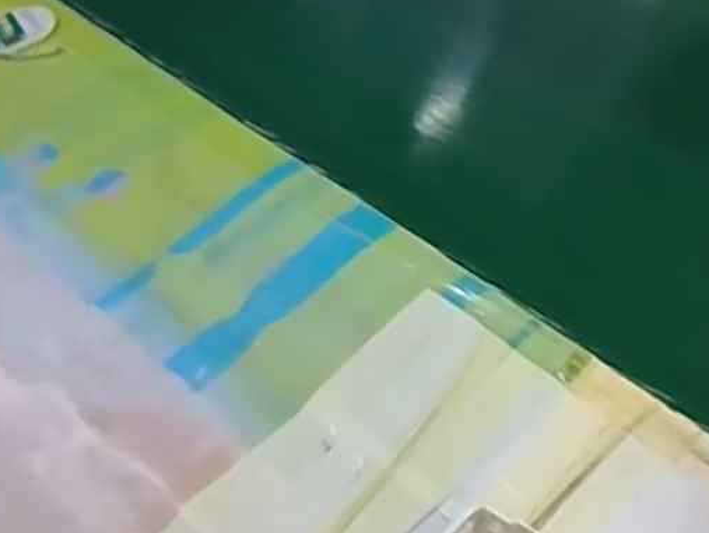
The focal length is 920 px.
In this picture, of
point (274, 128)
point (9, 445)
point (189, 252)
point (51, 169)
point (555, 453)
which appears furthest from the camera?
point (274, 128)

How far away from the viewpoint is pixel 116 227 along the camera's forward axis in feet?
2.118

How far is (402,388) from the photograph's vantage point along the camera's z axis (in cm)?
53.3

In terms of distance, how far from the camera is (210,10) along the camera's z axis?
1.488m

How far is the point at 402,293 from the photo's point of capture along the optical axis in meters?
0.570

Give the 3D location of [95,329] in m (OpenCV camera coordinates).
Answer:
(-0.158, 0.039, 0.589)

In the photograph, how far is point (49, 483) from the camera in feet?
1.749

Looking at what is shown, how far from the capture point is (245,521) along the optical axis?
492 millimetres

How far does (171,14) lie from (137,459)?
1058 mm

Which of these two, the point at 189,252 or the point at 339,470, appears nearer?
the point at 339,470

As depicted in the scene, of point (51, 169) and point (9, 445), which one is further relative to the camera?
point (51, 169)

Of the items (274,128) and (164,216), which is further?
(274,128)

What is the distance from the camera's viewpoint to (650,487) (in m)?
0.480

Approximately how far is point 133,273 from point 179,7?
0.934 m

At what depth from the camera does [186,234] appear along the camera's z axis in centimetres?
63.5

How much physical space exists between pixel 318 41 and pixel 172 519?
131.5 centimetres

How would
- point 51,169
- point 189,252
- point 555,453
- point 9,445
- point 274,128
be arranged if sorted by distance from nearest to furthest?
point 555,453, point 9,445, point 189,252, point 51,169, point 274,128

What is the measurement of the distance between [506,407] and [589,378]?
0.054 meters

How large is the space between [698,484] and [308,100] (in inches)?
55.95

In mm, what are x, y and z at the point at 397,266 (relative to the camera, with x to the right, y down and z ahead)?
(28, 0, 585)

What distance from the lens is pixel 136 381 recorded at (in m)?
0.559

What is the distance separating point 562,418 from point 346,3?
129.0cm

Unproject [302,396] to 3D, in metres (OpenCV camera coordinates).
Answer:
(-0.029, 0.075, 0.537)
